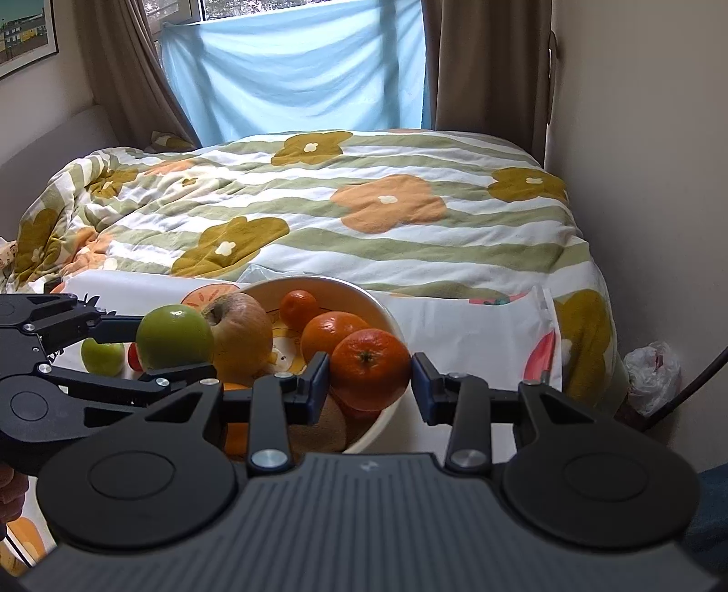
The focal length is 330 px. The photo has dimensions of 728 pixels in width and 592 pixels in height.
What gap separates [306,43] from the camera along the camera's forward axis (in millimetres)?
1253

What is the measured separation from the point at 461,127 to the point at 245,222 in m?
0.983

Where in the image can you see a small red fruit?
[133,355]

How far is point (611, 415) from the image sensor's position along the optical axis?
0.520 m

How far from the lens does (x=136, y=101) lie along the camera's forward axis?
1.343 m

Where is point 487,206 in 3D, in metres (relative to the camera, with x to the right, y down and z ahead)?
(0.303, -0.183, 0.804)

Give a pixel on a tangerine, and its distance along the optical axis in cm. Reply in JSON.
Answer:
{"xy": [370, 369], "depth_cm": 12.8}

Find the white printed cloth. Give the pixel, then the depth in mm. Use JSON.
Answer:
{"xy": [464, 319], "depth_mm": 324}

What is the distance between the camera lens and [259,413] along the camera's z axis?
76 millimetres

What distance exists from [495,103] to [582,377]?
45.98 inches

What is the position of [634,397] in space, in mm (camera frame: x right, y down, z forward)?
(546, 242, 500)

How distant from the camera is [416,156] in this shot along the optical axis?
1017 millimetres

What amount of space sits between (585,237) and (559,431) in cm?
113.0

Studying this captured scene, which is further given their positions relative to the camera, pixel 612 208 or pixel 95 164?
pixel 95 164

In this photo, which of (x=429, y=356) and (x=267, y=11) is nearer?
(x=429, y=356)

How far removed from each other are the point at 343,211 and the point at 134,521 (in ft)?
2.678

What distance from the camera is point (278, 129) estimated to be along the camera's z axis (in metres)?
1.532

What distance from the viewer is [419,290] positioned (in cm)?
60.5

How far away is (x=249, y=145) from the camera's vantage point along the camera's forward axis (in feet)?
4.007

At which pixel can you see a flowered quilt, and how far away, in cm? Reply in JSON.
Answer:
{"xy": [364, 219], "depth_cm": 79.2}

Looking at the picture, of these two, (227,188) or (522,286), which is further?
(227,188)
